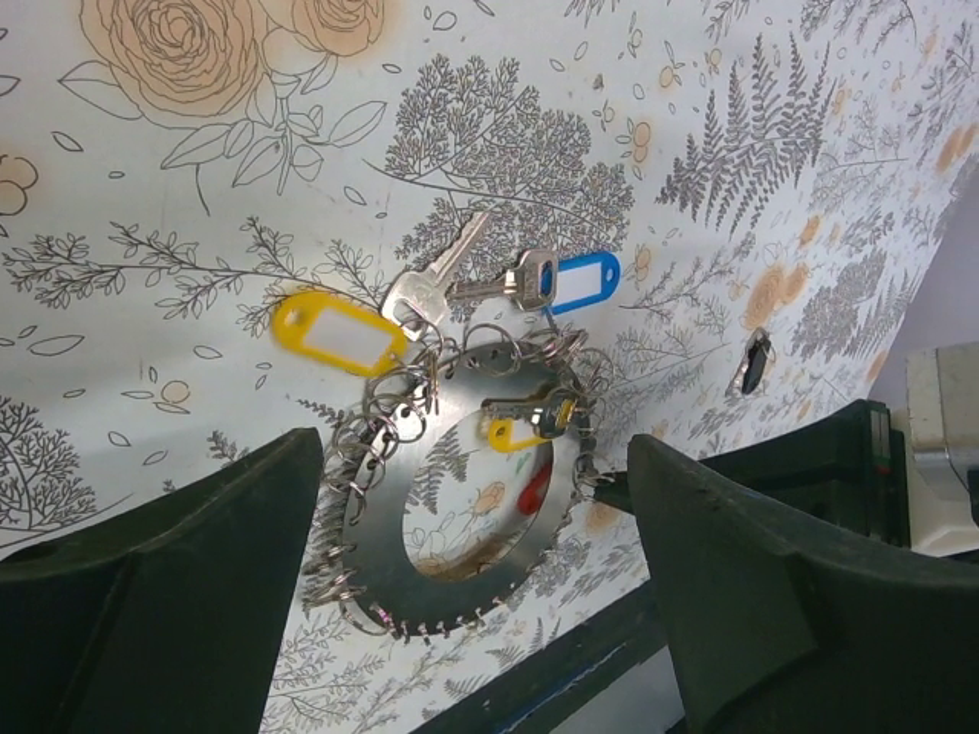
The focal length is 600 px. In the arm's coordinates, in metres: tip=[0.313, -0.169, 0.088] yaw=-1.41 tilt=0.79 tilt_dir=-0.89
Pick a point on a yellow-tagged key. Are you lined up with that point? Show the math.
Yellow-tagged key: at (340, 331)
Where the gripper would land if it went straight down: (334, 348)
Offset right in the picture: about 0.002 m
Offset up in the picture: about 0.006 m
Picture right, in the arm's axes = (cos(yaw), sin(yaw)) = (cos(-1.41), sin(-1.41)) = (0.160, -0.987)
Picture up, in the arm's axes = (-sin(yaw), cos(yaw)) = (0.987, 0.160)
Move = offset right * picture right + offset up * picture up = 0.002 * (0.160, -0.987) + 0.006 * (0.987, 0.160) = (0.006, -0.001) m
New position = tip + move = (0.313, -0.169) + (0.006, -0.001) = (0.319, -0.170) m
Length of the move = sqrt(0.006^2 + (-0.001)^2) = 0.006 m
Lined up (within 0.02 m)? 0.006 < 0.02, so yes
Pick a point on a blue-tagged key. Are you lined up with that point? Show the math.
Blue-tagged key: at (582, 282)
Where the gripper would land if it went straight down: (334, 348)
Offset right in the picture: about 0.116 m
Offset up in the picture: about -0.006 m (as if seen from straight overhead; perspective puts the point's pixel above the landing spot)
Picture right, in the arm's axes = (cos(yaw), sin(yaw)) = (cos(-1.41), sin(-1.41)) = (0.160, -0.987)
Picture up, in the arm's axes = (-sin(yaw), cos(yaw)) = (0.987, 0.160)
Move = offset right * picture right + offset up * picture up = 0.116 * (0.160, -0.987) + (-0.006) * (0.987, 0.160) = (0.013, -0.115) m
New position = tip + move = (0.313, -0.169) + (0.013, -0.115) = (0.326, -0.284) m
Length of the move = sqrt(0.013^2 + (-0.115)^2) = 0.116 m
Lined up (within 0.02 m)? 0.116 >= 0.02, so no
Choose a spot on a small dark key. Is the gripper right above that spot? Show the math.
Small dark key: at (753, 366)
Where the gripper would land if it went straight down: (334, 348)
Offset right in the picture: about 0.309 m
Offset up in the picture: about -0.115 m
Picture right, in the arm's axes = (cos(yaw), sin(yaw)) = (cos(-1.41), sin(-1.41)) = (0.160, -0.987)
Picture up, in the arm's axes = (-sin(yaw), cos(yaw)) = (0.987, 0.160)
Move = offset right * picture right + offset up * picture up = 0.309 * (0.160, -0.987) + (-0.115) * (0.987, 0.160) = (-0.064, -0.323) m
New position = tip + move = (0.313, -0.169) + (-0.064, -0.323) = (0.249, -0.492) m
Length of the move = sqrt((-0.064)^2 + (-0.323)^2) = 0.329 m
Lined up (within 0.02 m)? 0.329 >= 0.02, so no
